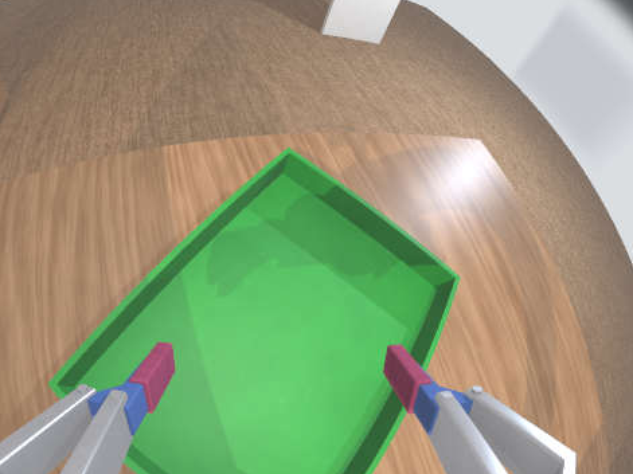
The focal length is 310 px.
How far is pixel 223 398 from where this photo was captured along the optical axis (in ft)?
0.589

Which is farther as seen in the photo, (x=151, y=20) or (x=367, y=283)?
(x=151, y=20)

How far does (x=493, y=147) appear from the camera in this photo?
1.948 m

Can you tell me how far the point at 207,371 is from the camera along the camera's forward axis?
0.185m

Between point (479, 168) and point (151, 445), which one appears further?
point (479, 168)

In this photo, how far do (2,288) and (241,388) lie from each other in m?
0.212

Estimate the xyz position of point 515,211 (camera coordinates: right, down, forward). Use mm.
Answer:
(312, -43, 418)

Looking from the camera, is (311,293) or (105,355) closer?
(105,355)

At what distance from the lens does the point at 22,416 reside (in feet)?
0.384

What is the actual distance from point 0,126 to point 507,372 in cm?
186.4

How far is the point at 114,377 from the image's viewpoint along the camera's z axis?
6.28 inches

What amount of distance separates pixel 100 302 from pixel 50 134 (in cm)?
127.5

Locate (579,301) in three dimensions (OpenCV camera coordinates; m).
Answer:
(1.747, 0.382, 1.498)

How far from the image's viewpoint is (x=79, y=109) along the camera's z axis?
100.8cm

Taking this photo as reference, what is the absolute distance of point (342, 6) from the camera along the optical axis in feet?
5.938

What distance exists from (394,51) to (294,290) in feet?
8.776

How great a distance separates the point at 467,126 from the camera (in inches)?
76.17
